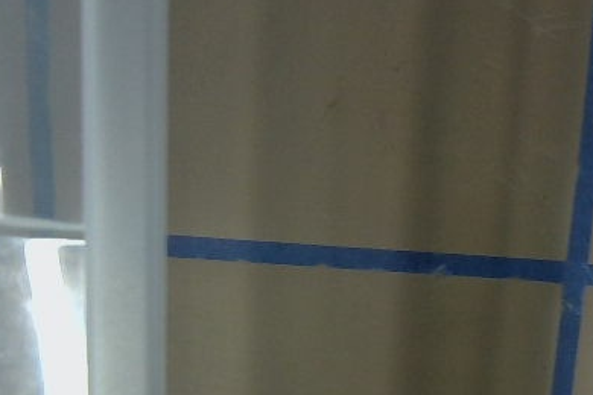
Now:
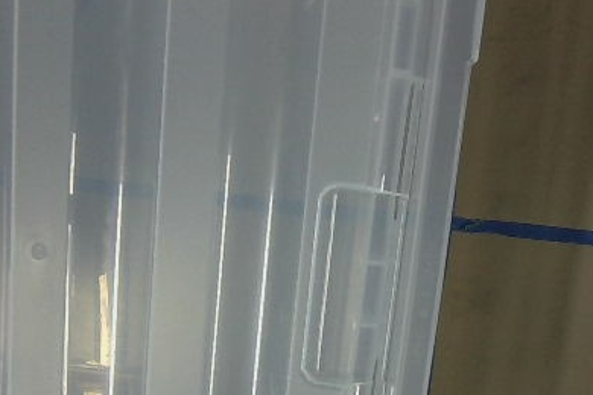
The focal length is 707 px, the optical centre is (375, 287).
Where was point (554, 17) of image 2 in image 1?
out of view
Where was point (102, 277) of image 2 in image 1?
out of view
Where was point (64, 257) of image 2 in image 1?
out of view
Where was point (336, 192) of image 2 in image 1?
out of view
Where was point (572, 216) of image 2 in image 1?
[235, 222]
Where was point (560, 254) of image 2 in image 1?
[224, 279]
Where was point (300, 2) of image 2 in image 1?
out of view
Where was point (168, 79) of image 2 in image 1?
out of view
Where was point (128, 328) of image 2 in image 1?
out of view
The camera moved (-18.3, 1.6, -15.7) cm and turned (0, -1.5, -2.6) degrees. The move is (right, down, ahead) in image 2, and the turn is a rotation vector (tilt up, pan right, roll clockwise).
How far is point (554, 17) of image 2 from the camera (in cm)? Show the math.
Match in image 1: out of view, so can't triangulate
Depth: about 44.5 cm
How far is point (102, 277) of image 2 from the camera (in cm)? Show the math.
Match in image 1: out of view, so can't triangulate
Depth: about 41.9 cm
